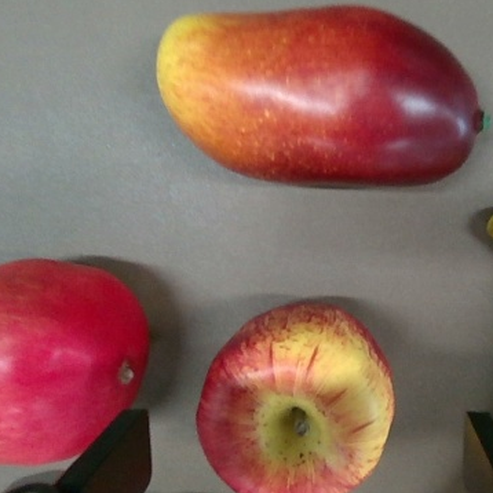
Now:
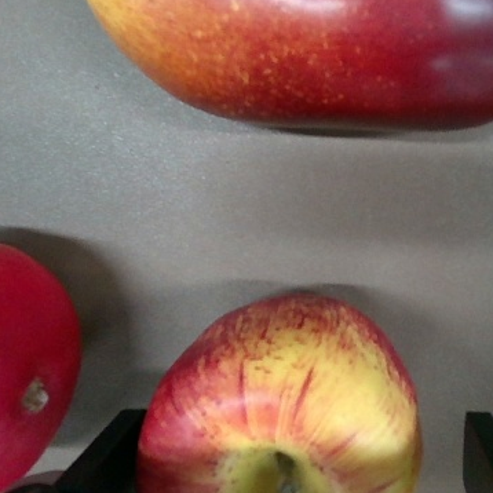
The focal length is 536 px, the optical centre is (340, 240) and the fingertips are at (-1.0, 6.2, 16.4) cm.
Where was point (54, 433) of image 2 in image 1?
[132, 402]
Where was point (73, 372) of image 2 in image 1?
[145, 358]
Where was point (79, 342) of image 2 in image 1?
[148, 337]
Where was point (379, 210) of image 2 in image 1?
[365, 241]
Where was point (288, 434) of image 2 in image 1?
[302, 389]
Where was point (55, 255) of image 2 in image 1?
[129, 276]
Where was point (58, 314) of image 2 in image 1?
[136, 317]
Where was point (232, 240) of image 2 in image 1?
[256, 264]
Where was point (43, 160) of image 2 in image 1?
[118, 207]
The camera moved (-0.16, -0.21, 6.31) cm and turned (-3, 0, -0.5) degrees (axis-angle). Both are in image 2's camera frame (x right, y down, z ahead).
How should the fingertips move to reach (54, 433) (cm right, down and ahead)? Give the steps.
Same point in image 1: (132, 402)
Lens distortion: small
Corrected for the turn = (132, 402) rotated by (3, 0, 0.5) degrees = (134, 370)
Disparity in x = 134 - 54 = 80 px
Pixels from centre = 134 - 340 = -206 px
Depth = (focal length · move right - pixels from centre · move ahead) / disparity = (536 · (-0.16) - (-206) · 6.31) / 80 = (-85.76 - (-1299.86)) / 80 = 1214.1 / 80 = 15.2 cm
Right of the camera ≈ -8.3 cm
Down from the camera ≈ 5.5 cm
From the fingertips = (right, down, depth) - fingertips = (-8.3, 5.5, 15.2) - (-1.0, 6.2, 16.4) = (-7.3, -0.7, -1.2) cm
Would the fingertips close on that exact spot? no
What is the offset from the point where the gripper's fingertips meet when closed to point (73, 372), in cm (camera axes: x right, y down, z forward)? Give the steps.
Same point in image 1: (145, 358)
Lens distortion: small
Corrected for the turn = (145, 358) rotated by (3, 0, 0.5) degrees = (146, 327)
Disparity in x = 146 - 73 = 73 px
Pixels from centre = 146 - 340 = -194 px
Depth = (focal length · move right - pixels from centre · move ahead) / disparity = (536 · (-0.16) - (-194) · 6.31) / 73 = (-85.76 - (-1224.14)) / 73 = 1138.38 / 73 = 15.6 cm
Right of the camera = (x - centre x) · depth / focal length = (73 - 340) · 15.6 / 536 = -7.8 cm
Down from the camera = (y - centre y) · depth / focal length = (372 - 240) · 15.6 / 536 = 3.8 cm
From the fingertips = (right, down, depth) - fingertips = (-7.8, 3.8, 15.6) - (-1.0, 6.2, 16.4) = (-6.8, -2.4, -0.8) cm
Would the fingertips close on that exact spot? no
